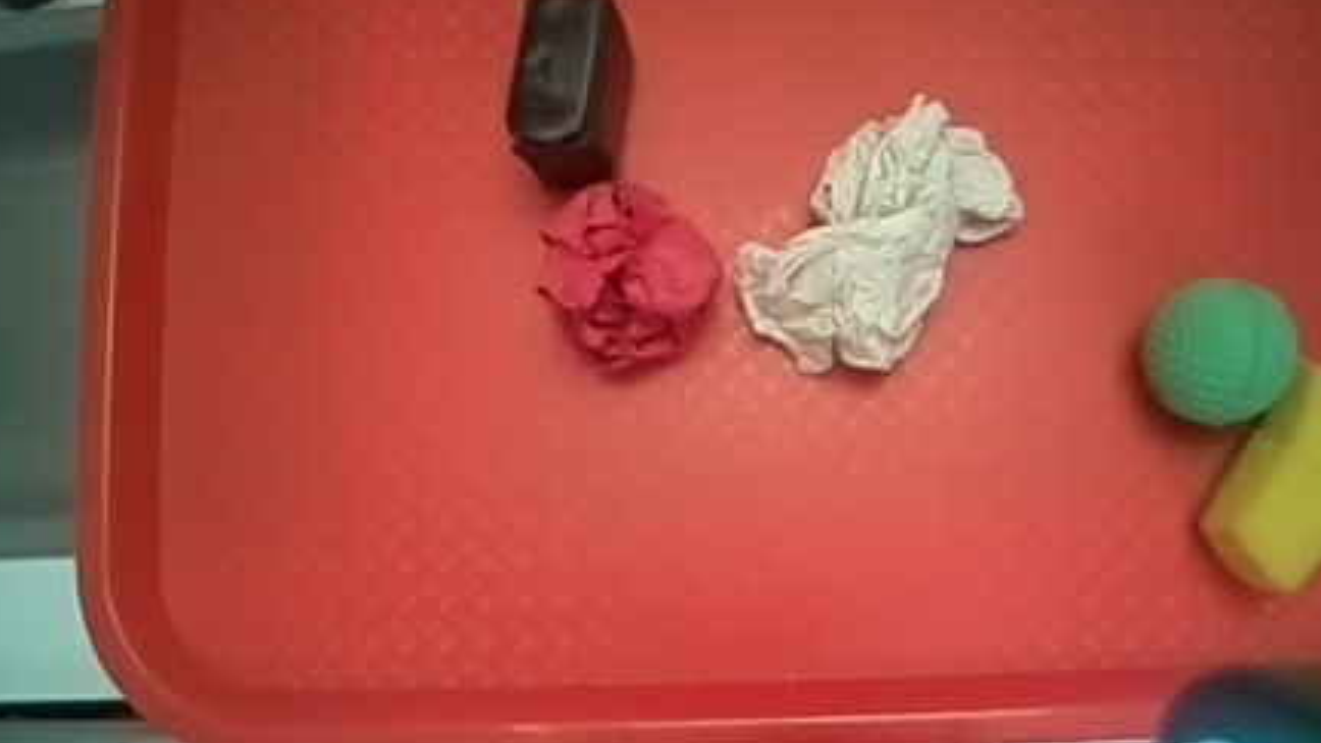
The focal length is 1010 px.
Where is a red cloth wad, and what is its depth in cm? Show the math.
Location: (625, 279)
Edge pixels: (558, 209), (689, 341)
Size in the image = sqrt((689 - 558)^2 + (341 - 209)^2) = 186 px
Actual size: about 5.2 cm
Distance = focal length * actual size / size in the image = 1010 * 5.2 / 186 = 28.2 cm
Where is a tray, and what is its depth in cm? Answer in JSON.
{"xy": [775, 603], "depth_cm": 29.5}
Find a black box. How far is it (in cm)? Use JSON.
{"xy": [573, 65], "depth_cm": 27.4}
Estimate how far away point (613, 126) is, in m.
0.292
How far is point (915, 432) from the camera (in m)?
0.300
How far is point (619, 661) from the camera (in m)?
0.293
